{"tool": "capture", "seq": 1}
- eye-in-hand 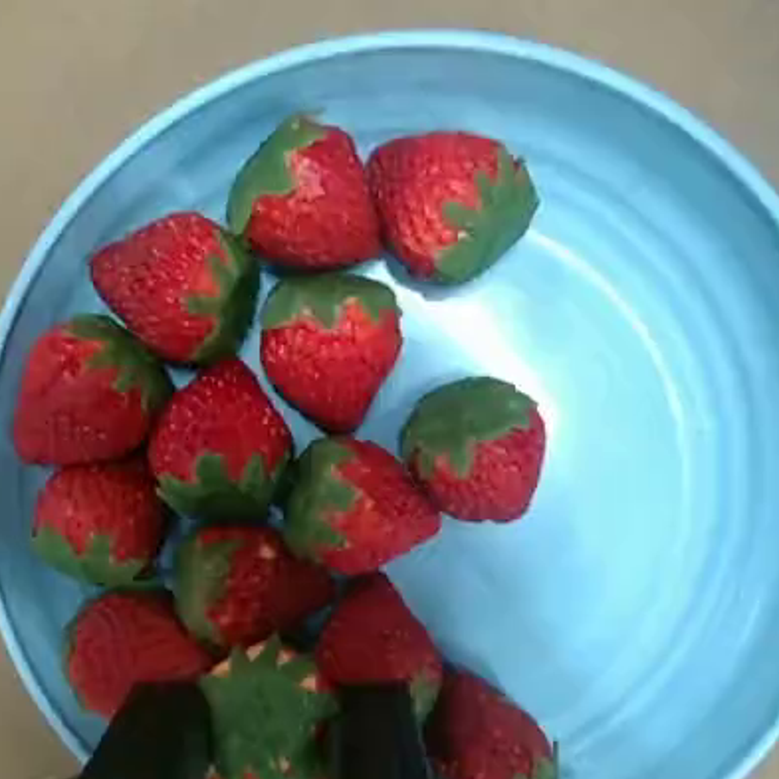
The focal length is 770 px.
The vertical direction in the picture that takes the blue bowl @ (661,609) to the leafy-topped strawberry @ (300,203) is up.
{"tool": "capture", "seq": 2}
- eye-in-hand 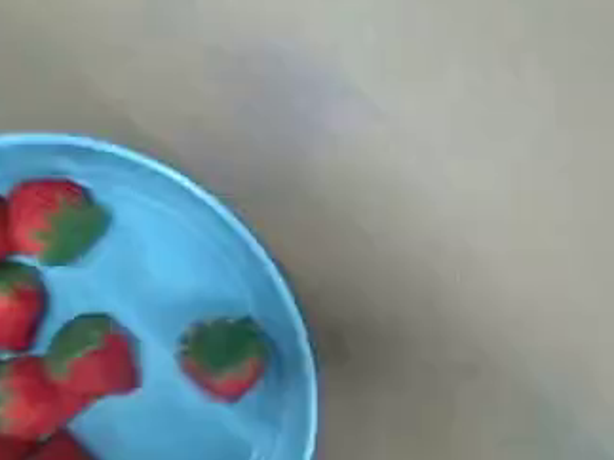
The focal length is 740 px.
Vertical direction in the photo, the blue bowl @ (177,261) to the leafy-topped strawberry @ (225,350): down.
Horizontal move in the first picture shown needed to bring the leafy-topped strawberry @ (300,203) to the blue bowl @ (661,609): right.
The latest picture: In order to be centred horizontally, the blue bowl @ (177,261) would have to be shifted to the right.
